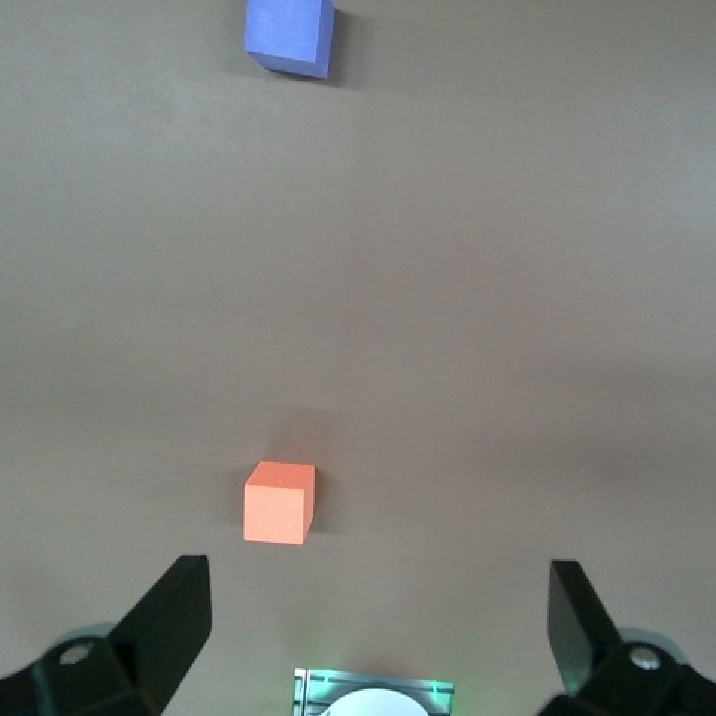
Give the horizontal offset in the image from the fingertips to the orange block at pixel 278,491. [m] Left: 0.129 m
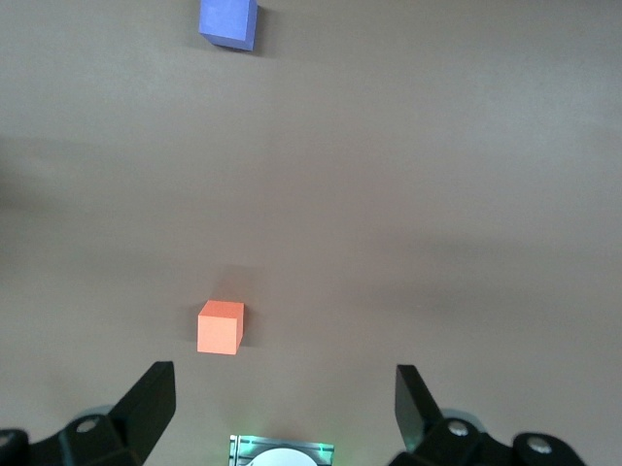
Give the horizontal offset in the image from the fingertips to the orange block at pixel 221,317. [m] Left: 0.126 m
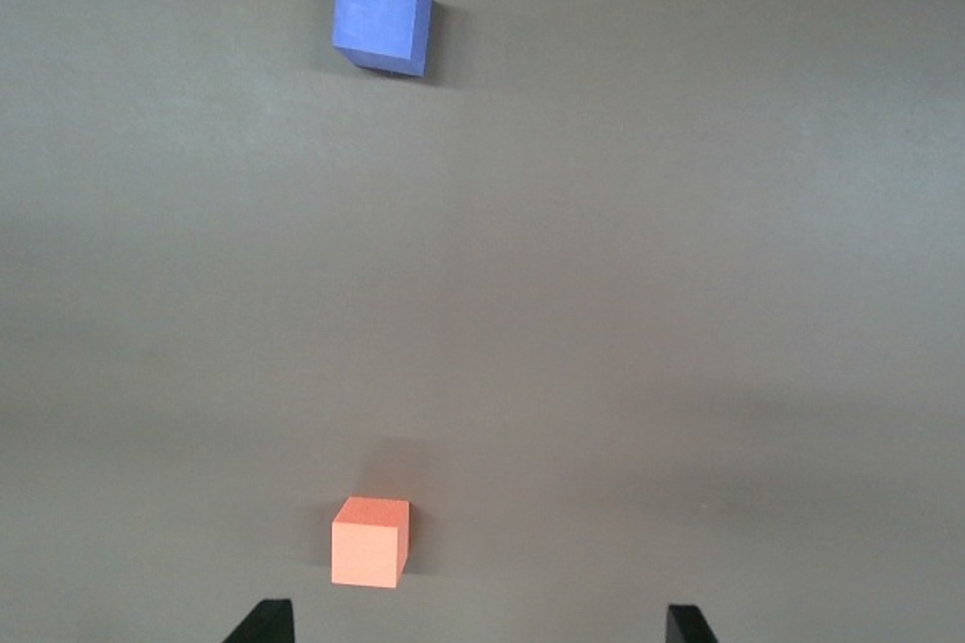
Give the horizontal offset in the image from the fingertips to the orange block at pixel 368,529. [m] Left: 0.129 m
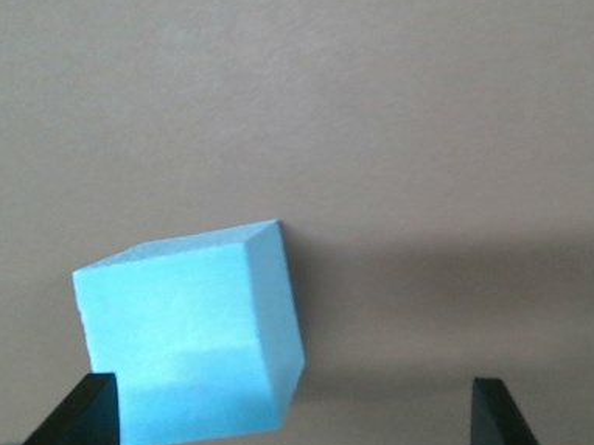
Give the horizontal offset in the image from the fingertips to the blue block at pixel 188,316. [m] Left: 0.038 m
